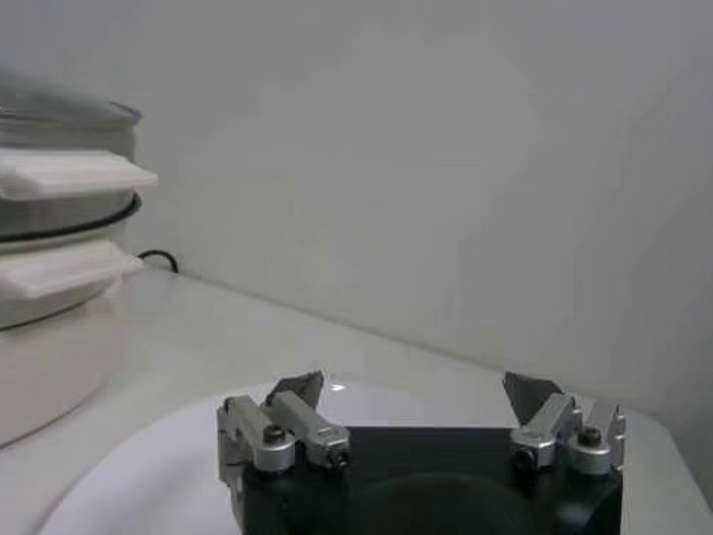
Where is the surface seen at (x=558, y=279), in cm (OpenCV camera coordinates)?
(21.4, 1.3, 48.8)

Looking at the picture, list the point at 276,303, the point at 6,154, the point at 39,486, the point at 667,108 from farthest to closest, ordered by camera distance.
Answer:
1. the point at 276,303
2. the point at 667,108
3. the point at 39,486
4. the point at 6,154

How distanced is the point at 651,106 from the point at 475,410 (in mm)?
332

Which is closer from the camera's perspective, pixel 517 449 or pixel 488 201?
pixel 517 449

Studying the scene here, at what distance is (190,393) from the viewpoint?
1.369 ft

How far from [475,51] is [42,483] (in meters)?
0.497

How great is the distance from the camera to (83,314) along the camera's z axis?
1.174 ft

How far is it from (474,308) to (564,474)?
394 mm

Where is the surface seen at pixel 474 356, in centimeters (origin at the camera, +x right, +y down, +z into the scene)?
(13.6, 10.3, 53.9)

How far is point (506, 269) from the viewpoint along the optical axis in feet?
1.656

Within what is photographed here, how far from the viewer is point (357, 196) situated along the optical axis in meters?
0.546

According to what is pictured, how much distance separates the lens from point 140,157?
0.638m

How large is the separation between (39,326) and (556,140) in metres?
0.457

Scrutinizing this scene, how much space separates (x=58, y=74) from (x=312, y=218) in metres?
0.400

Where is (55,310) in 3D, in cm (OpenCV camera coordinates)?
(-20.1, 2.9, 33.4)

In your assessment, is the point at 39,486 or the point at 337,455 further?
the point at 39,486

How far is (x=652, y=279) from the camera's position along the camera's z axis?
457 mm

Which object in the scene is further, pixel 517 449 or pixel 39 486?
pixel 39 486

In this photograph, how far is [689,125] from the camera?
0.415 meters

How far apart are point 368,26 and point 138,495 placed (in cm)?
47.2

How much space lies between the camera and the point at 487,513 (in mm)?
121

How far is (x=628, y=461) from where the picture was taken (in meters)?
0.412

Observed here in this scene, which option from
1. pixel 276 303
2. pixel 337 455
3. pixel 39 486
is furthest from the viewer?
pixel 276 303
